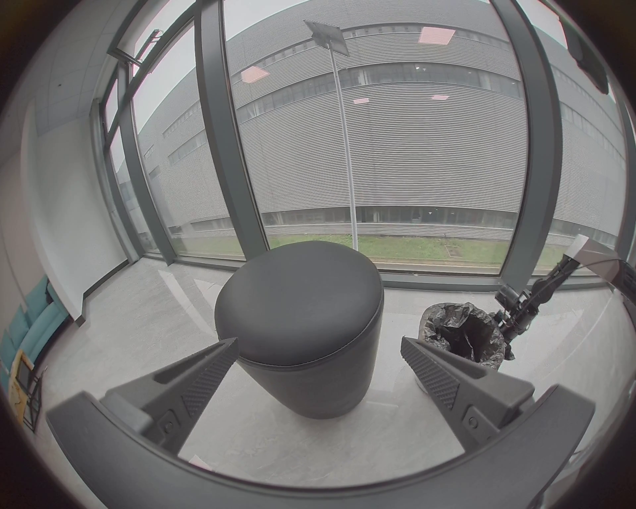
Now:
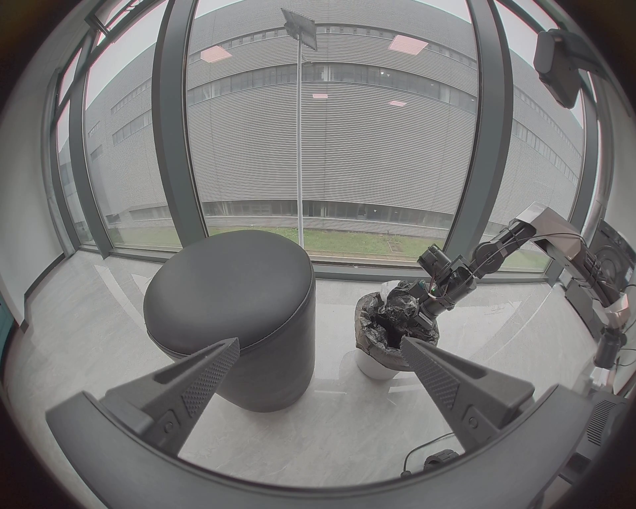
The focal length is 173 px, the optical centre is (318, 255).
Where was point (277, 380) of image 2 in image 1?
[340, 390]
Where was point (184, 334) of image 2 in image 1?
[256, 344]
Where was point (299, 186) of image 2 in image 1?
[351, 193]
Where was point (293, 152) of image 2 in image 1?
[342, 160]
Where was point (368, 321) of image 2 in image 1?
[432, 332]
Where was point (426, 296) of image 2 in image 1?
moved
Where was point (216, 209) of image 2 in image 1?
[272, 219]
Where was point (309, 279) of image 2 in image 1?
[380, 291]
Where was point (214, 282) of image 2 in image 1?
[283, 294]
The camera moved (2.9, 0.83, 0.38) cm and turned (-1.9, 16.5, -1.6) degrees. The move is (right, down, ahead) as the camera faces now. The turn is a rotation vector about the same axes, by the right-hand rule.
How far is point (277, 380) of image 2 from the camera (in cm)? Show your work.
Match in image 1: (340, 390)
Lens distortion: too large to triangulate
Estimated depth ≈ 25.3 cm
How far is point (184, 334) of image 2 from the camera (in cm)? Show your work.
Match in image 1: (256, 344)
Lens distortion: too large to triangulate
Estimated depth ≈ 16.8 cm
